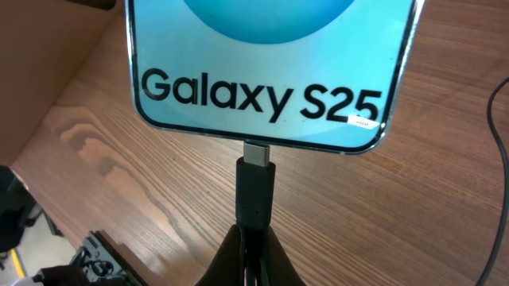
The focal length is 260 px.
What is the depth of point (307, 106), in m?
0.065
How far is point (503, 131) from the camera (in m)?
0.329
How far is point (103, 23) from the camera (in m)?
0.721
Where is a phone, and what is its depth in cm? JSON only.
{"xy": [273, 71], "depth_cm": 6.4}
